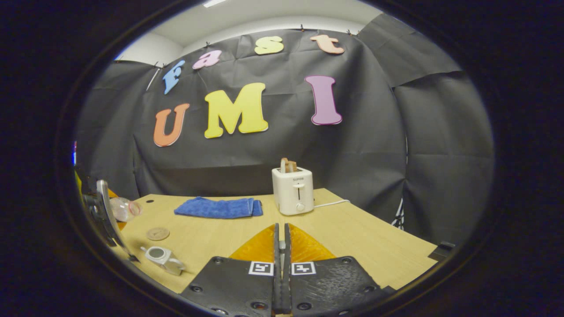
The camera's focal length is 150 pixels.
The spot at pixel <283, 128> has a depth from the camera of 0.661 meters.
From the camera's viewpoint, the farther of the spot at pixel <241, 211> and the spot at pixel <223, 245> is the spot at pixel <241, 211>.
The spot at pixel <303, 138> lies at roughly 0.666 meters from the camera.
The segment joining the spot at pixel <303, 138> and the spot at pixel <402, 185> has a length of 0.651 meters.
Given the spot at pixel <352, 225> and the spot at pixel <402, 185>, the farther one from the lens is the spot at pixel <402, 185>.
